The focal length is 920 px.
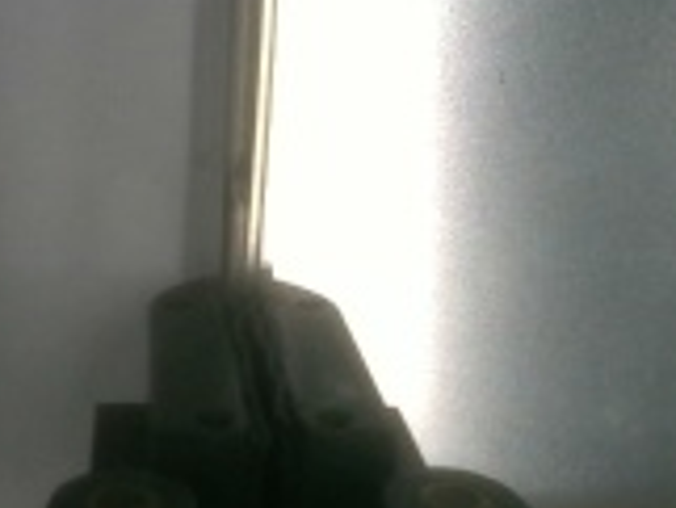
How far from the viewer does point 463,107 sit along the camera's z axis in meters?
0.098

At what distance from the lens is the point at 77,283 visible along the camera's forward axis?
10.7 centimetres

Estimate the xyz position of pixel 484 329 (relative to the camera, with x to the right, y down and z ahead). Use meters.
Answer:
(0.015, 0.008, 0.105)

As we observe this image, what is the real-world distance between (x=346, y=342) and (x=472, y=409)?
27mm

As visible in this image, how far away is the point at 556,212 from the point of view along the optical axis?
104 mm

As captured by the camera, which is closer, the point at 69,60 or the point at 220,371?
the point at 220,371

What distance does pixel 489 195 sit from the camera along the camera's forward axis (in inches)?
4.00

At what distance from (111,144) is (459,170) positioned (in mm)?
39

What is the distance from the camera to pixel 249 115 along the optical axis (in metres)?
0.103

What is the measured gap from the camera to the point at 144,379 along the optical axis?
0.112m

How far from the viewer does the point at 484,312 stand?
104 mm

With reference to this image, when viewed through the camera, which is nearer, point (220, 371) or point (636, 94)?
point (220, 371)

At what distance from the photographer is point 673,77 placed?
0.113 metres

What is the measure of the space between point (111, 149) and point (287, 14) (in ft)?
0.088

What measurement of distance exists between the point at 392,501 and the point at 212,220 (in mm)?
43

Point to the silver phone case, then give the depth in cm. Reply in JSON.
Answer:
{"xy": [652, 203], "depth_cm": 10.7}

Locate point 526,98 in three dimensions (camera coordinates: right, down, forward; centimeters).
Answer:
(1.9, -1.6, 10.0)
